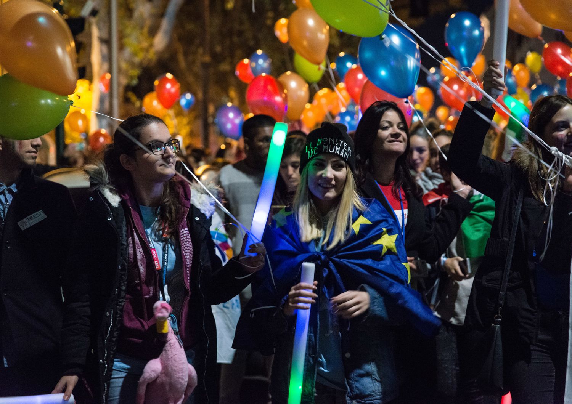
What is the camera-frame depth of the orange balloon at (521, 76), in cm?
935.2
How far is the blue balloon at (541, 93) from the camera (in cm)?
735.2
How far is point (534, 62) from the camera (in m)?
9.766
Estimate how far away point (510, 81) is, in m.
9.219
